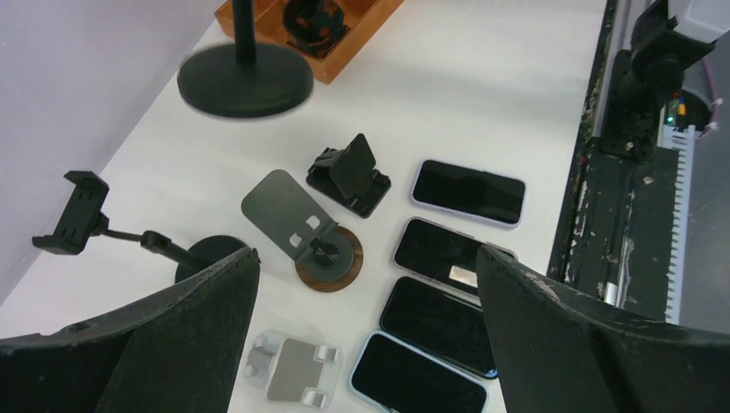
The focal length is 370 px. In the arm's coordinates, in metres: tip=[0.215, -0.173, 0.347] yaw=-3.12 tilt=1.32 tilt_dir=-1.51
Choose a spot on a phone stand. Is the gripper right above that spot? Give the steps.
Phone stand: pixel (323, 247)
Where the gripper would land: (410, 338)
Offset right in the picture: about -0.109 m
Offset up in the picture: about 0.117 m
Picture right, in the arm's axes = (cos(yaw), sin(yaw)) = (cos(-3.12), sin(-3.12)) = (-1.000, -0.022)
Picture up, in the arm's axes = (-sin(yaw), cos(yaw)) = (0.022, -1.000)
Move = offset right * picture right + offset up * picture up = -0.109 * (-1.000, -0.022) + 0.117 * (0.022, -1.000) = (0.112, -0.115) m
Goal = tip + move = (0.215, -0.173) + (0.112, -0.115) = (0.327, -0.288) m
Distance to move = sqrt(0.112^2 + (-0.115)^2) = 0.161 m
Lined up (within 0.02 m)? 0.161 >= 0.02, so no
